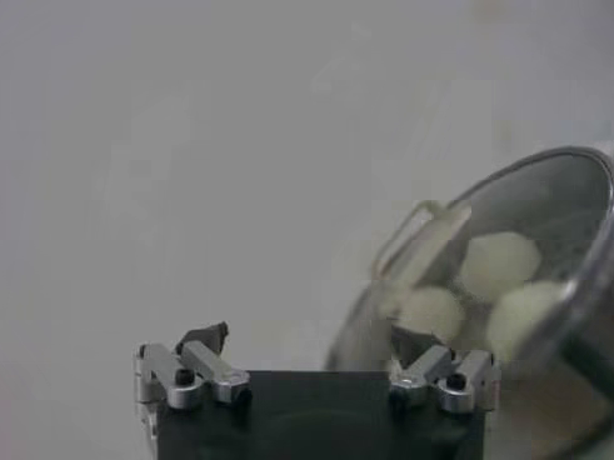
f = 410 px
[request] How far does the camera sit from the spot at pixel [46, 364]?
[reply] 61.2 centimeters
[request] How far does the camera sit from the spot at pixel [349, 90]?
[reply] 69.5 centimeters
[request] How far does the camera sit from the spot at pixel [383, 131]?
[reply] 70.1 centimeters
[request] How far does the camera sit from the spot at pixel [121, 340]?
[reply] 63.5 centimeters
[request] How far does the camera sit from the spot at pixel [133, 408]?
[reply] 62.8 centimeters
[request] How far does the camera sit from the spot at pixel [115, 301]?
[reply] 63.7 centimeters
